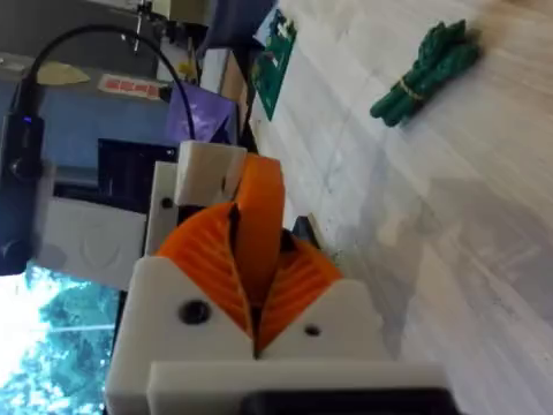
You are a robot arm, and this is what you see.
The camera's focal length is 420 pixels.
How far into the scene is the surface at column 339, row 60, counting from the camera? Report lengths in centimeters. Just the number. 49.6
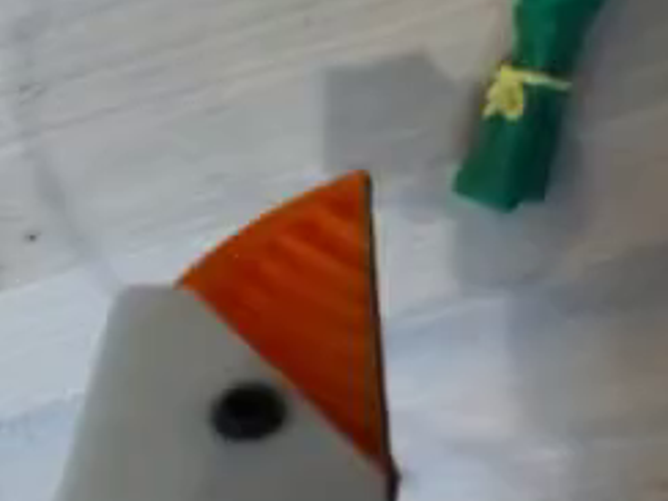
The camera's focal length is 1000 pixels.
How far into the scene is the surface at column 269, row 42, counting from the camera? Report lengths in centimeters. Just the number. 33.6
